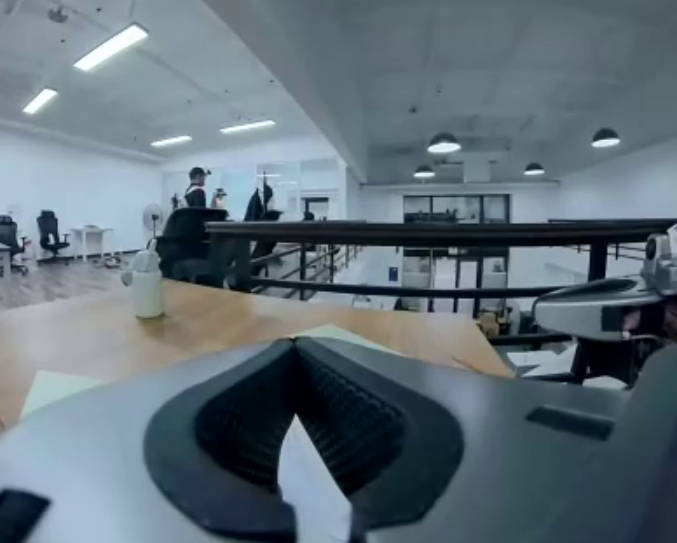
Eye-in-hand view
- Taking the point at x=438, y=350 as the reference, how far behind it is the point at x=482, y=46 in depth? A rough figure will do.
- 2.3 metres
- Taking the point at x=475, y=365 as the reference, how far behind it is the point at x=478, y=103 in depth? A rough figure will do.
- 4.0 metres
- Taking the point at x=299, y=88 as the reference, how far behind it is the point at x=199, y=77 in depth? A rough figure will do.
- 1.1 metres
- Between the point at x=482, y=46 and the point at x=199, y=77, how far is it? A rough figure will do.
- 4.5 metres
